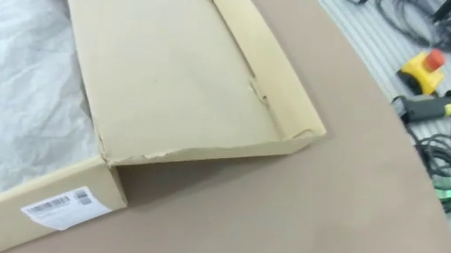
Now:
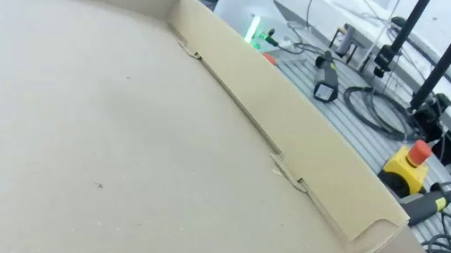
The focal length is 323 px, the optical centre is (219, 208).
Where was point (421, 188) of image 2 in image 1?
[434, 91]
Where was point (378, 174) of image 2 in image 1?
[397, 73]
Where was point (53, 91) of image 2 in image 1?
[128, 12]
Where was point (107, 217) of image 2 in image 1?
[168, 85]
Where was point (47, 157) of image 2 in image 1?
[132, 53]
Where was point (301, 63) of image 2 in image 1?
out of view
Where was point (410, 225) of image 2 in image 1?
[416, 121]
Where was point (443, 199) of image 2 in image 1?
out of view
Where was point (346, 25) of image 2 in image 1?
out of view
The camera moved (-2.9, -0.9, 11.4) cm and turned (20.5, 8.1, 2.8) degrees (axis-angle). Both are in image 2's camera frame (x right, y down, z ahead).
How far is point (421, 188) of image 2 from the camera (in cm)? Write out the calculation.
Same point in image 1: (434, 91)
Lens distortion: too large to triangulate
Depth ≈ 52.1 cm
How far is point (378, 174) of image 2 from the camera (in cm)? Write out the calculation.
Same point in image 1: (397, 73)
Lens distortion: too large to triangulate
Depth ≈ 55.3 cm
